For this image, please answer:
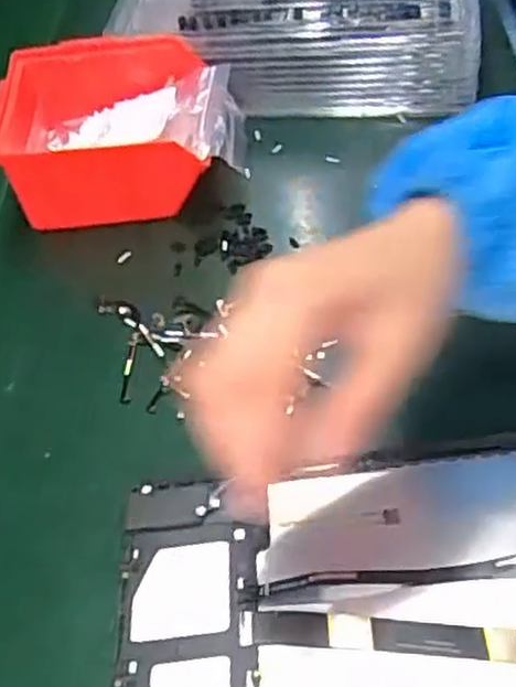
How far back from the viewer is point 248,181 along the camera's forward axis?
540 mm

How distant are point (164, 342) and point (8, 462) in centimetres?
10.8

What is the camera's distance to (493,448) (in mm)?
361

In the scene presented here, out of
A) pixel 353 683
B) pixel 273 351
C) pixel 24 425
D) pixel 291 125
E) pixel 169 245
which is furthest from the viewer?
pixel 291 125

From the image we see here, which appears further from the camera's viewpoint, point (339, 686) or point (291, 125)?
point (291, 125)

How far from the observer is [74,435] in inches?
17.29

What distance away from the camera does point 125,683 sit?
316 millimetres

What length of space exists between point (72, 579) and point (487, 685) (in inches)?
8.00

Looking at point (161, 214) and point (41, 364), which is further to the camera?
point (161, 214)

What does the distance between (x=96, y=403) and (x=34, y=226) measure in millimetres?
149

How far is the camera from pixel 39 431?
443 millimetres

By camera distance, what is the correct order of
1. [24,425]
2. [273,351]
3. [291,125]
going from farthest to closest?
[291,125], [24,425], [273,351]

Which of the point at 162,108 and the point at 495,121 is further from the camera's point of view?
the point at 162,108

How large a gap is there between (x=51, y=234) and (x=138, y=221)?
0.06 m

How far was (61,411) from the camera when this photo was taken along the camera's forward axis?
0.45 m

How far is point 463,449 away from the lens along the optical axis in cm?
36.2

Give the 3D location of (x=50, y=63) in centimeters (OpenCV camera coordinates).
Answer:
(-13.9, -19.0, 56.3)

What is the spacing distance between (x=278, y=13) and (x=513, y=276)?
1.143 ft

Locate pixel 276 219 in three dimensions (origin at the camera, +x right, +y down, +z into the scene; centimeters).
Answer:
(1.3, -8.1, 52.2)

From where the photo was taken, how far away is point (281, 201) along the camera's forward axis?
1.743 ft

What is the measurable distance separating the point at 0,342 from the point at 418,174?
0.28 m

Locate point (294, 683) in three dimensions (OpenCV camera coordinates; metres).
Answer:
(0.015, 0.138, 0.309)

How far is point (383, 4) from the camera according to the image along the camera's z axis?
1.849 ft
